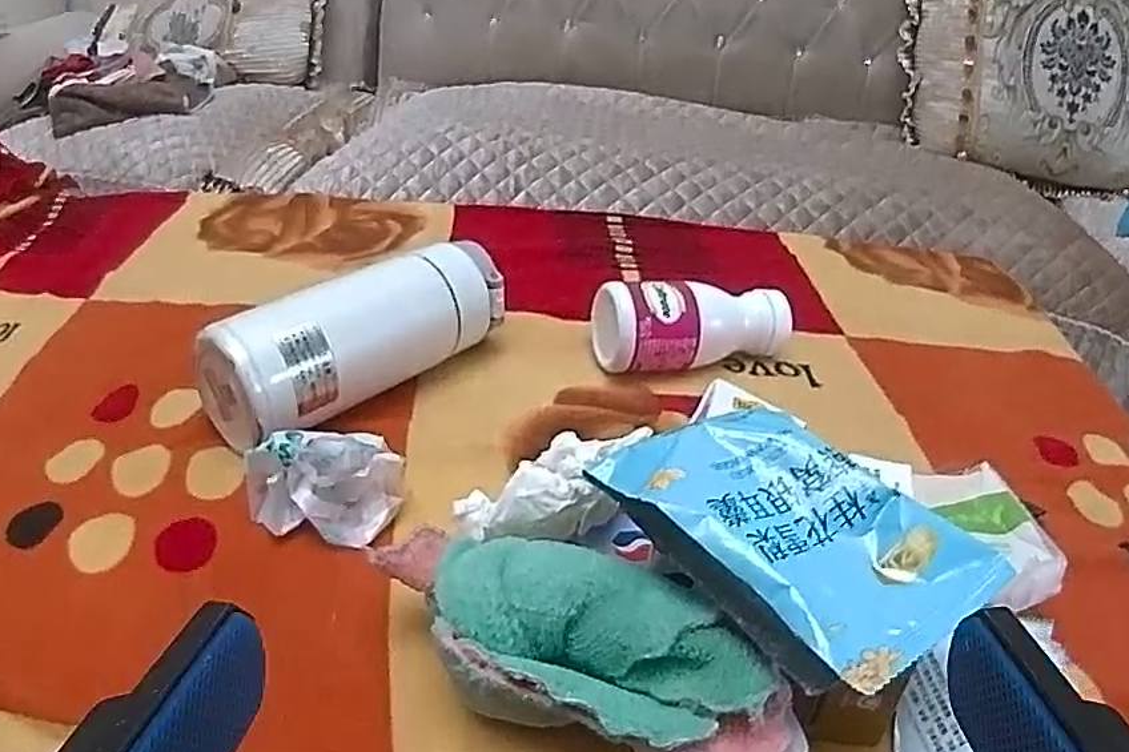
Please estimate how far the white flask at (296,360) lies from the green fluffy cloth at (643,660). [cm] Just the number. 21.0
How wide is the small pink-labelled bottle at (643,324), for grasping purposes, in cm? Just the number. 4.6
So how far away from us is the white flask at (296,360) in this picture, in cm? Just the number. 34.9
Tell me which of the small pink-labelled bottle at (643,324) and the green fluffy cloth at (643,660) sits nearer to the lens. green fluffy cloth
